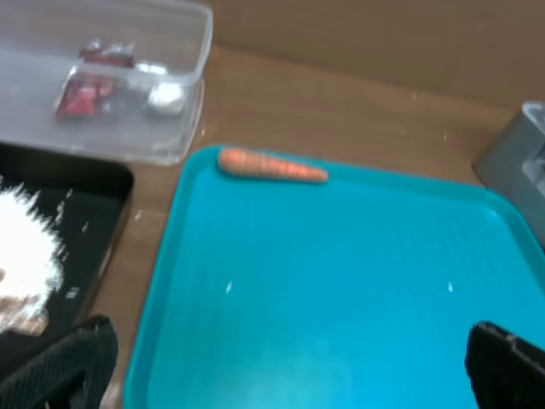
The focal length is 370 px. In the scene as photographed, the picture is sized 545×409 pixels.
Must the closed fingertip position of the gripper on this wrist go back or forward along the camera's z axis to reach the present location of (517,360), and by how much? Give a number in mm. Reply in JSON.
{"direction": "back", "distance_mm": 23}

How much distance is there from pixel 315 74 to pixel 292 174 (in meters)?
0.279

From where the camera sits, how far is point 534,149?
0.437 metres

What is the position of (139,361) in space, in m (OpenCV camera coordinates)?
(-0.093, 0.110, 0.263)

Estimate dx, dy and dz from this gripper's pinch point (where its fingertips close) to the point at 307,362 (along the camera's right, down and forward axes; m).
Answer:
(0.023, 0.091, 0.195)

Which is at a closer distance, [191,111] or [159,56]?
[191,111]

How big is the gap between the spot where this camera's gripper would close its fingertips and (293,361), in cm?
21.4

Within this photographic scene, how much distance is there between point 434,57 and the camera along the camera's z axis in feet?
2.019

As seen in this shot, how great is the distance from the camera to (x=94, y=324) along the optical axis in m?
0.088

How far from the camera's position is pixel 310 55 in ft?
2.062

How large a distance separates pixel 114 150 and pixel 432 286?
0.361m

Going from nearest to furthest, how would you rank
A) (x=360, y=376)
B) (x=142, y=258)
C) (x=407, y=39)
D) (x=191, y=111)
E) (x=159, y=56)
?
(x=360, y=376), (x=142, y=258), (x=191, y=111), (x=159, y=56), (x=407, y=39)

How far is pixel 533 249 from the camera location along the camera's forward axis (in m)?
0.410

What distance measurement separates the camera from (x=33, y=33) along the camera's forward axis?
0.464 metres

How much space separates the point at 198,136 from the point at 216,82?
0.431ft

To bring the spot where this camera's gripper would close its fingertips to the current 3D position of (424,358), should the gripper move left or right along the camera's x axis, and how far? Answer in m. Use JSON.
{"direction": "right", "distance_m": 0.126}

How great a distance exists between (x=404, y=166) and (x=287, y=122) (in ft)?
0.561

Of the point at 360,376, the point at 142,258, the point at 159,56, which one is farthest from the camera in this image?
the point at 159,56

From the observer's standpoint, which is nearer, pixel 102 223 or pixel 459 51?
pixel 102 223

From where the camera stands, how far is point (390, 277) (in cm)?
36.0

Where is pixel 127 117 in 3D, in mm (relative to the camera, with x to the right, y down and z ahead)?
(-155, -93, 403)

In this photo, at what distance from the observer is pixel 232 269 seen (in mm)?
335

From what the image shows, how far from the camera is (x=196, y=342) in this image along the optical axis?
0.286 meters

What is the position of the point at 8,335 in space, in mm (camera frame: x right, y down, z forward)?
(-184, 92, 266)

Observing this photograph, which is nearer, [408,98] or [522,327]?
[522,327]

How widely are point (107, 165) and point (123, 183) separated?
0.83 inches

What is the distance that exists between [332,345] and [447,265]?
16.9cm
